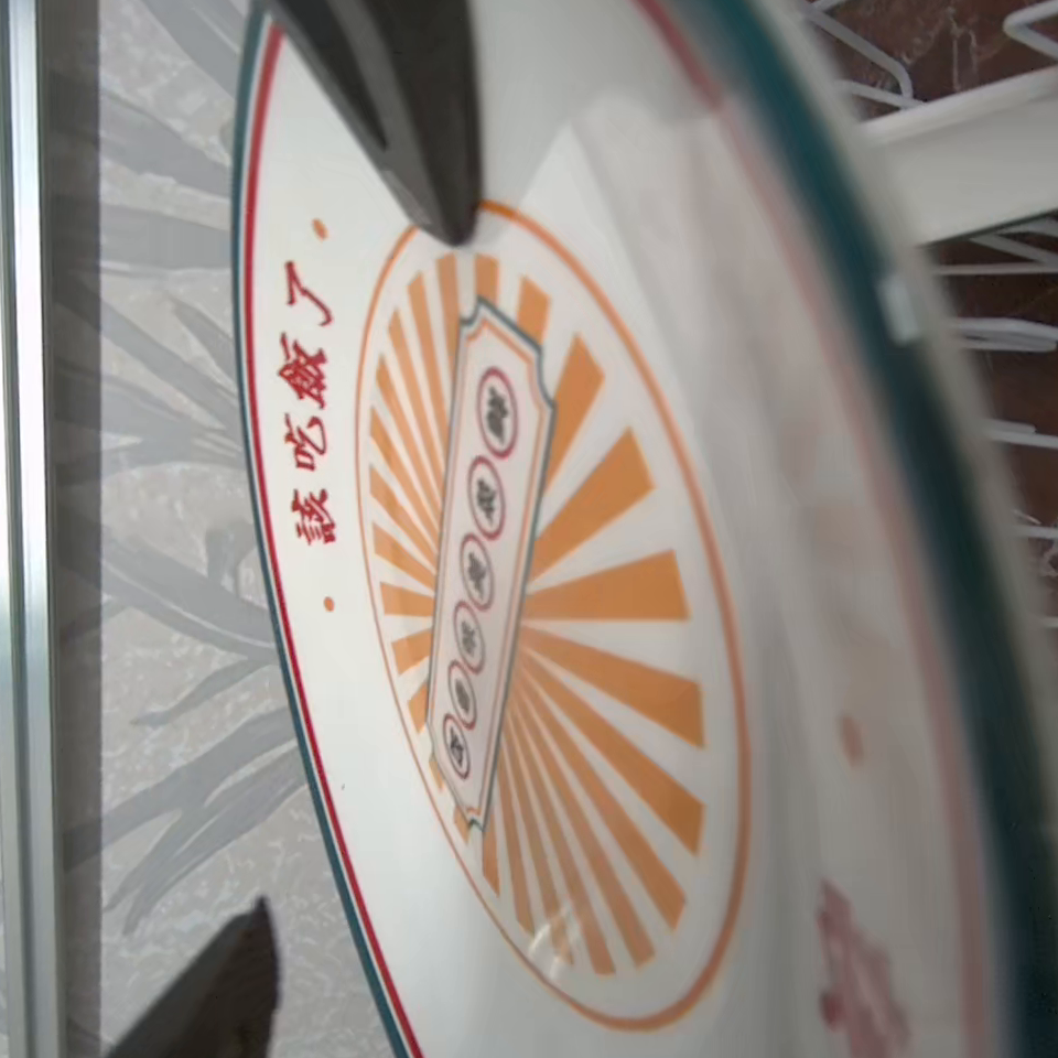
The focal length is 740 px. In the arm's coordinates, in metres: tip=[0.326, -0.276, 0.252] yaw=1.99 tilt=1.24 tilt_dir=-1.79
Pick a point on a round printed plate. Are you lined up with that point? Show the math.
Round printed plate: pixel (692, 783)
Going straight down, the gripper lands at: (646, 934)
Gap right in the picture ~ 0.016 m
Gap up in the picture ~ 0.021 m
Picture right, in the arm's axes = (cos(yaw), sin(yaw)) = (cos(1.99), sin(1.99)) = (-0.407, 0.913)
Picture up, in the arm's axes = (-sin(yaw), cos(yaw)) = (-0.913, -0.407)
Move = gap right * picture right + gap up * picture up = 0.016 * (-0.407, 0.913) + 0.021 * (-0.913, -0.407) = (-0.026, 0.006) m
Target = tip + move = (0.326, -0.276) + (-0.026, 0.006) = (0.300, -0.270) m
Length of the move = sqrt((-0.026)**2 + 0.006**2) = 0.027 m
Lined up (within 0.02 m)? 0.027 >= 0.02, so no
